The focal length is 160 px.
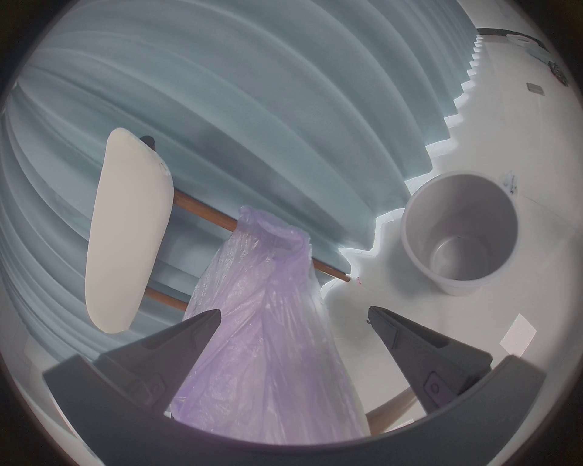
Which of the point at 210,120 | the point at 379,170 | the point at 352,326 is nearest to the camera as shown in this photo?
the point at 210,120

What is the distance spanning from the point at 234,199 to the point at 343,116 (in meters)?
0.307

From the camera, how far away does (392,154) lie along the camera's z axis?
16.57 inches

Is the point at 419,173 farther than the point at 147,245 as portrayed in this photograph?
Yes

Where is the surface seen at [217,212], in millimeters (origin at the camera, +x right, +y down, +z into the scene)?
(-146, -41, 290)

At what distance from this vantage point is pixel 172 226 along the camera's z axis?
0.360m

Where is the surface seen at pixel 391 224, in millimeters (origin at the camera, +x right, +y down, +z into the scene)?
(378, -37, 531)

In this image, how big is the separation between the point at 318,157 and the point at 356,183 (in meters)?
0.138

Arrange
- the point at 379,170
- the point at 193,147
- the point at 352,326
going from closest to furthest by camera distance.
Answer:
the point at 193,147 < the point at 379,170 < the point at 352,326

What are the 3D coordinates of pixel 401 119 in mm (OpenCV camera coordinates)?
(312, -324, 326)

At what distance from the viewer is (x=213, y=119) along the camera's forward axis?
9.20 inches

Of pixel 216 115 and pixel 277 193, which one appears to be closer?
pixel 216 115

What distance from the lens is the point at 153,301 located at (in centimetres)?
37.8

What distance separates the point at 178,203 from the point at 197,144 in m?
0.138

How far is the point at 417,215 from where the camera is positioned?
0.954ft

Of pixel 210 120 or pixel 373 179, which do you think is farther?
pixel 373 179

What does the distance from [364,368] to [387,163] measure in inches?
23.60

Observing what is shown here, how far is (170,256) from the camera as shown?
0.368 meters

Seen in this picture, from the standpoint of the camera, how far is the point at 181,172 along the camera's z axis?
0.869 ft

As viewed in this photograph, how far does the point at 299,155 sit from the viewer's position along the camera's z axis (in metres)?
0.345

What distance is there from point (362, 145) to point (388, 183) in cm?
14.3

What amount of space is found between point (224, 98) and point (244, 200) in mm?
233

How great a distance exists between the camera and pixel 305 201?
36.9 centimetres
